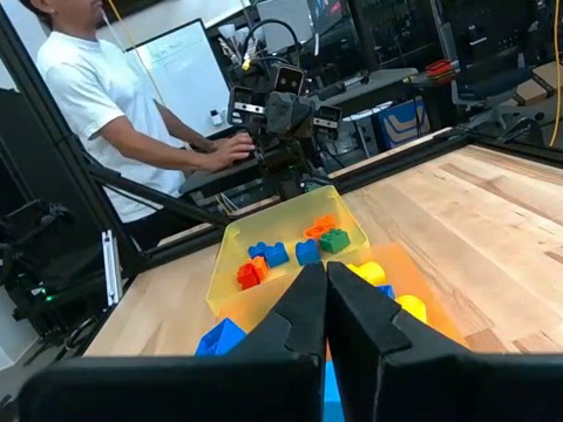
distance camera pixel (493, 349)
Roughly 0.289 meters.
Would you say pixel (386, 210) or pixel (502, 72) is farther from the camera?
Pixel (502, 72).
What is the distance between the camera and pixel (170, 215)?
Roughly 0.946 meters.
